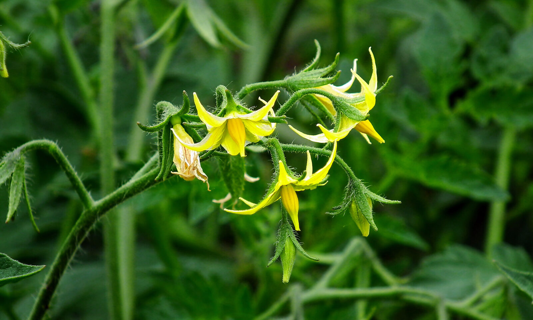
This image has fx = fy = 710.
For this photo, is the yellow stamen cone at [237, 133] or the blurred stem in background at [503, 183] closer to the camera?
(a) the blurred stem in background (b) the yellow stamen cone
(b) the yellow stamen cone
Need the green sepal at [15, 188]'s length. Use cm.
1.4 centimeters
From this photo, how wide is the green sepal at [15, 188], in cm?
0.3 centimeters
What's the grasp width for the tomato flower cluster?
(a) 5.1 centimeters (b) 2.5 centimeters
(a) 5.1 centimeters
